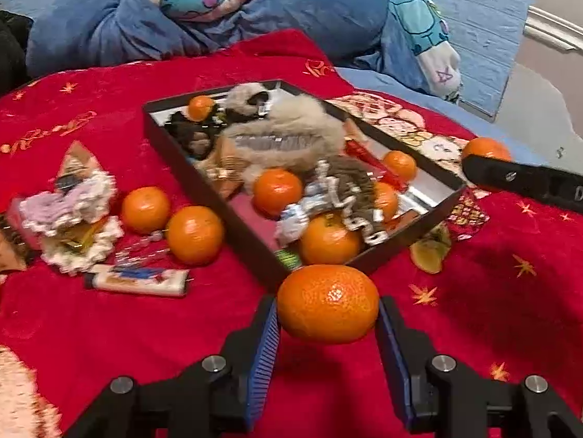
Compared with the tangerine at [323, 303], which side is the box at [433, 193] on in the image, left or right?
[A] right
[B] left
A
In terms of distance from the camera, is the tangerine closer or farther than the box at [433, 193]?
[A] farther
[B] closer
B
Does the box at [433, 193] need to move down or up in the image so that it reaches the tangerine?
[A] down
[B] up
A
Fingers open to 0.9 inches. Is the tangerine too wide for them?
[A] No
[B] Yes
B
